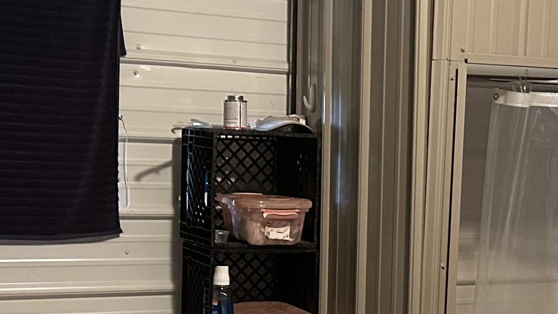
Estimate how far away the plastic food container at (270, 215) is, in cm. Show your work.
Opposite edges: (217, 198), (310, 208)
Physical size ≈ 26.7 cm
Apparent size = √((310 - 217)² + (208 - 198)²) = 94 px
Focal length ≈ 1160 px
Depth = focal length · physical size / apparent size = 1160 · 26.7 / 94 = 329.5 cm
